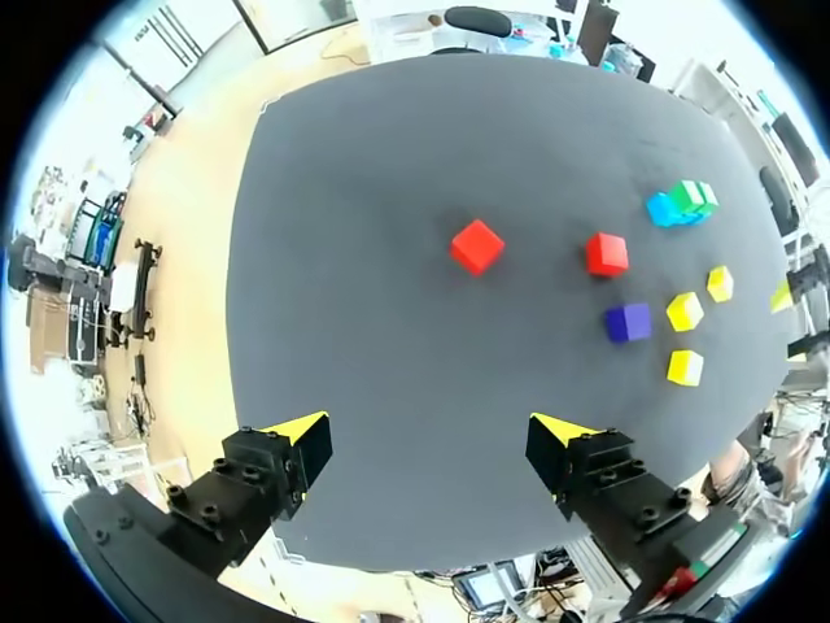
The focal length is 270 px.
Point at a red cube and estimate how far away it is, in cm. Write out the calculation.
Location: (479, 247)
Opposite edges: (459, 231), (492, 264)
Apparent span = sqrt((492 - 459)^2 + (264 - 231)^2) = 47 px
Physical span: about 3.7 cm
Depth = focal length * physical span / apparent span = 270 * 3.7 / 47 = 21.3 cm
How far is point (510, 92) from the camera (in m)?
0.26
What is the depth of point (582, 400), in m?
0.21
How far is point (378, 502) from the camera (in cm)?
20.9
